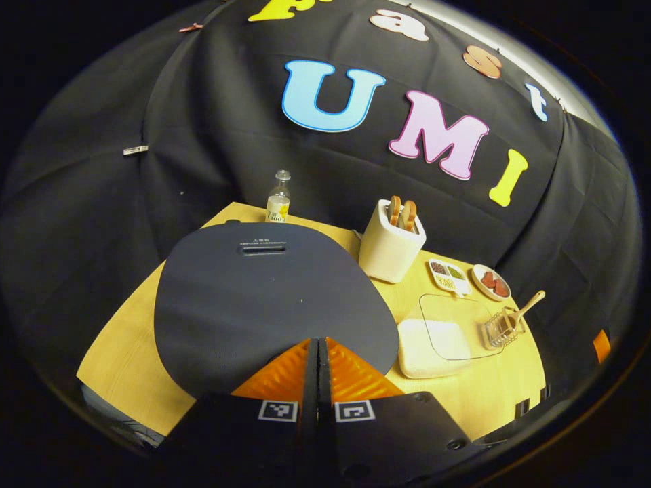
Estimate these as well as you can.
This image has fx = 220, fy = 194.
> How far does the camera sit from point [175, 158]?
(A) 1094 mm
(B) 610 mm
(B) 610 mm
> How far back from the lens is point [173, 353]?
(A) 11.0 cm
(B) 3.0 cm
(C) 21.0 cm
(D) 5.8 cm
(A) 11.0 cm
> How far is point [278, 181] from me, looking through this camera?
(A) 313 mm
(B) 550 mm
(B) 550 mm
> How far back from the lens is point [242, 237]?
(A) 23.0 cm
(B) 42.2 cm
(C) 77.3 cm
(A) 23.0 cm
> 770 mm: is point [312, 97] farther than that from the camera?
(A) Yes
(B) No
(B) No
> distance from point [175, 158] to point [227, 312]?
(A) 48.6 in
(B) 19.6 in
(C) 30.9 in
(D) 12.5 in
(C) 30.9 in
